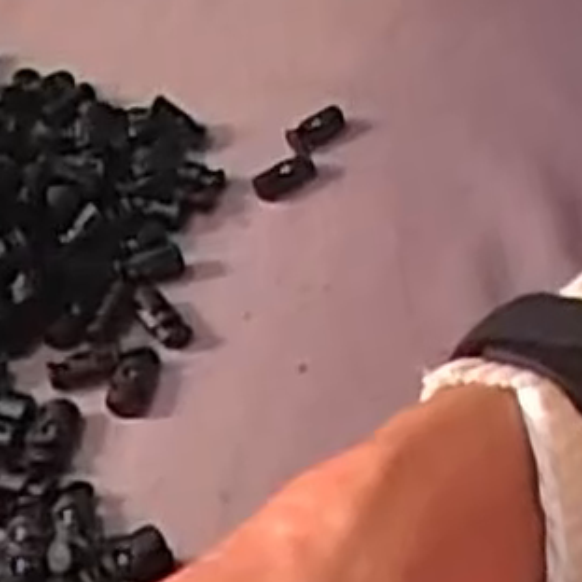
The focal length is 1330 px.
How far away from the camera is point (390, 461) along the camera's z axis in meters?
0.231

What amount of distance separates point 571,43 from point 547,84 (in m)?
0.037

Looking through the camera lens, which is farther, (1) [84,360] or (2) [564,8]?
(2) [564,8]

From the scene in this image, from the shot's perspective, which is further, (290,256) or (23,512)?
(290,256)

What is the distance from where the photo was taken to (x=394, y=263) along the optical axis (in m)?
0.548

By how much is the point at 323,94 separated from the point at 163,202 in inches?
3.97

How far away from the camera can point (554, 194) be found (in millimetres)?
564

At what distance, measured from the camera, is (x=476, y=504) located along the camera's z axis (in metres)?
0.243

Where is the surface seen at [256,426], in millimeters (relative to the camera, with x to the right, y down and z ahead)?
(-12, 49, 492)

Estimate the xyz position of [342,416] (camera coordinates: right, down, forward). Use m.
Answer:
(0.019, 0.046, 0.496)

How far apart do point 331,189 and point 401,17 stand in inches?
5.46

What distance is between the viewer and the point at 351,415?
1.629 ft

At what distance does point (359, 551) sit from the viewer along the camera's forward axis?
0.217m

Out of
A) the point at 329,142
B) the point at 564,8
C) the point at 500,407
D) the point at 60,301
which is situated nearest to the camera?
the point at 500,407

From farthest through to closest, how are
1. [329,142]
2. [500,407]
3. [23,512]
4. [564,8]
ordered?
[564,8] → [329,142] → [23,512] → [500,407]

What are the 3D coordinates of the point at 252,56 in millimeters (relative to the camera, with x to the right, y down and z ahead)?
(-19, -114, 647)

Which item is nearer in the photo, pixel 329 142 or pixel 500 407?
pixel 500 407

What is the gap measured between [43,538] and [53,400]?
2.64 inches

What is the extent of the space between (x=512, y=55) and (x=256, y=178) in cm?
15.3

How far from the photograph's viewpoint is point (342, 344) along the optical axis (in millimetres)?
517

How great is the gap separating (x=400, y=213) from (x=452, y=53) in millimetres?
116

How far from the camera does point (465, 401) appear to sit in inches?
10.02

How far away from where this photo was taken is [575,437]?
0.256 metres
